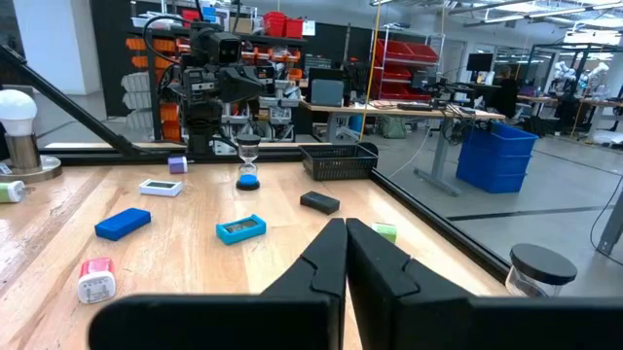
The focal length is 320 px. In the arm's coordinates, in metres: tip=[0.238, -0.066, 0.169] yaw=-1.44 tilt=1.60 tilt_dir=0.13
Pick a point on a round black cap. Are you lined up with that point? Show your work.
Round black cap: pixel (539, 262)
Where the gripper would land if lowered vertically: below the image
Offset right in the image ≈ 0.182 m
Offset up in the image ≈ 0.124 m
Image right, in the arm's axes = (cos(yaw), sin(yaw)) = (cos(-1.44), sin(-1.44)) = (0.130, -0.991)
Image up, in the arm's axes = (-sin(yaw), cos(yaw)) = (0.991, 0.130)
Move = offset right * image right + offset up * image up = 0.182 * (0.130, -0.991) + 0.124 * (0.991, 0.130) = (0.147, -0.164) m
New position = tip + move = (0.238, -0.066) + (0.147, -0.164) = (0.385, -0.230) m
Length of the move = sqrt(0.147^2 + (-0.164)^2) = 0.220 m
Lined up (within 0.02 m)? 0.220 >= 0.02, so no
